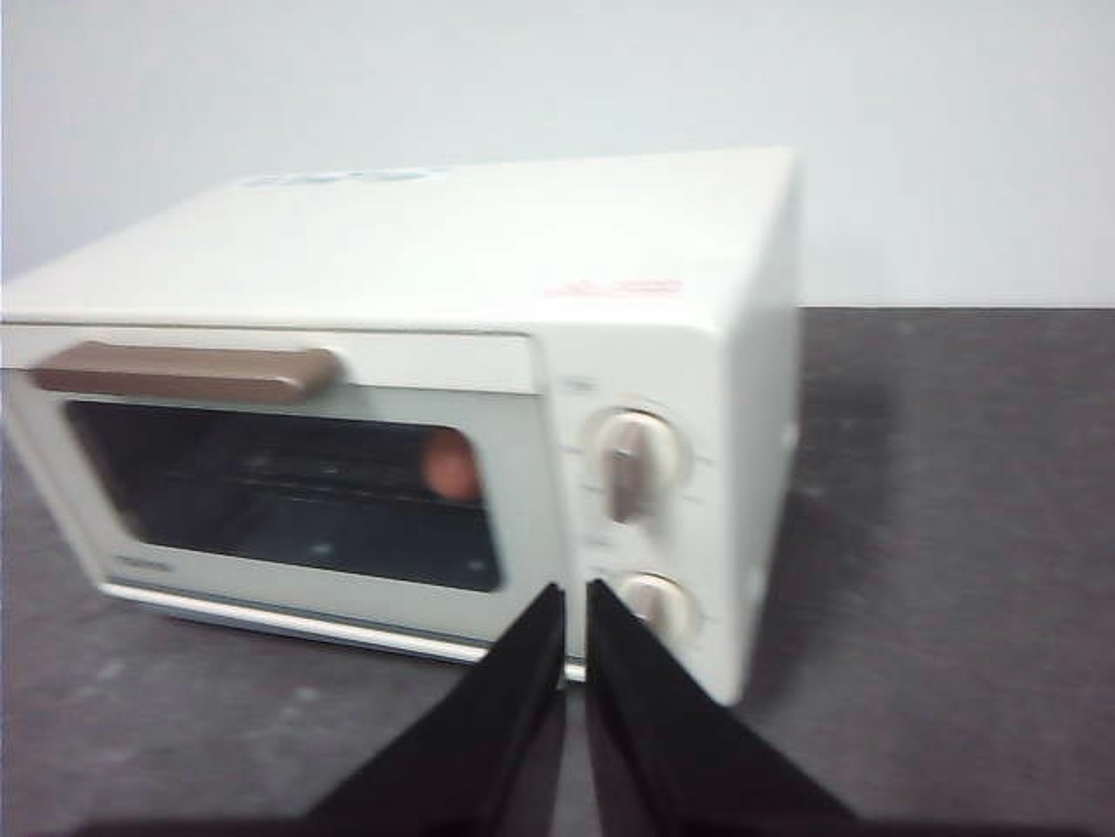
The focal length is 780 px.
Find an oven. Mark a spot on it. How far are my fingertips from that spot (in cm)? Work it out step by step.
Where the fingertips would meet: at (577, 604), depth ≈ 12.3 cm
Oven: at (434, 262), depth ≈ 31.6 cm
Forward = object depth - fingertip depth = 31.6 - 12.3 = 19.3 cm
Right of the fingertips ≈ -5.6 cm
Down from the fingertips ≈ -9.2 cm
Distance = √(forward² + right² + down²) = √(19.3² + (-5.6)² + (-9.2)²) = 22.1 cm
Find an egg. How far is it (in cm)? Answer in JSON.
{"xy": [453, 464], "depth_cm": 34.9}
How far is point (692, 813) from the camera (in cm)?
6.6
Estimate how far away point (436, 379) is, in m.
0.28
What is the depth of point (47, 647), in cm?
45.3
